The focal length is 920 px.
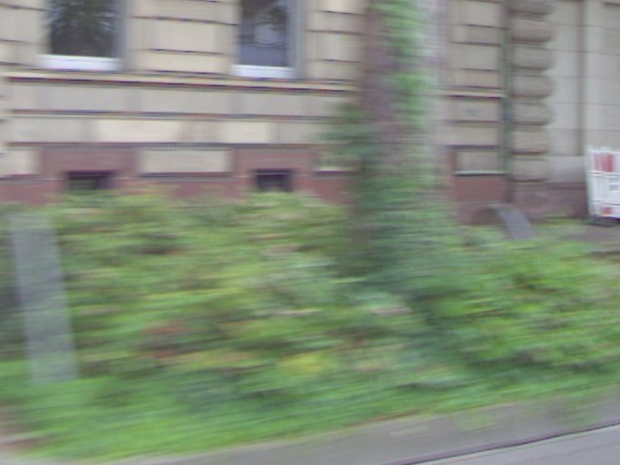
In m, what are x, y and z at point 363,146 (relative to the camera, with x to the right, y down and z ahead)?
(0.28, -0.46, 5.19)

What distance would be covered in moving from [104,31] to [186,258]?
857 cm

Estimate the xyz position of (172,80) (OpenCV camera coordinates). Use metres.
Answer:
(-1.64, -1.72, 10.70)

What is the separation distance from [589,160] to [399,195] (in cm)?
1004

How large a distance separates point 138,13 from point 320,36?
2.64 m

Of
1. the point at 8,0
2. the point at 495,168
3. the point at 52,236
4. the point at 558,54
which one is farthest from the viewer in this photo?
the point at 558,54

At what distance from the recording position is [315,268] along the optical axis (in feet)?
17.7

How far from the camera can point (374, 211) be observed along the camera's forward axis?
5.20m

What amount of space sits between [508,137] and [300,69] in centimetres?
373

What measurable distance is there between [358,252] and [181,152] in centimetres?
589

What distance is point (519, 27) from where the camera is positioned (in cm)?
1387

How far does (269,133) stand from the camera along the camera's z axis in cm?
1157

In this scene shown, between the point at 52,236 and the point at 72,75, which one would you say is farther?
the point at 72,75

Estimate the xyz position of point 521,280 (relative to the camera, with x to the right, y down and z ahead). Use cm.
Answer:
(119, 24, 564)

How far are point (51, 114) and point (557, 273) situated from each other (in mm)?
6147

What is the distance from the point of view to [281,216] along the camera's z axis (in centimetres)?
617

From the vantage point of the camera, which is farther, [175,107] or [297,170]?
[297,170]

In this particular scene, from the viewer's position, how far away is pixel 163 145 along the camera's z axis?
35.0 ft

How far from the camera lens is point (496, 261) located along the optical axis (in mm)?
5562

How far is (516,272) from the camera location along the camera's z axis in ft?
18.2

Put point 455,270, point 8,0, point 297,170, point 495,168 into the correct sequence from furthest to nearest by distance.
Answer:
point 495,168, point 297,170, point 8,0, point 455,270

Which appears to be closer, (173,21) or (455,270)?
(455,270)

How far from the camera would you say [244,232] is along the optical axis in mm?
6022
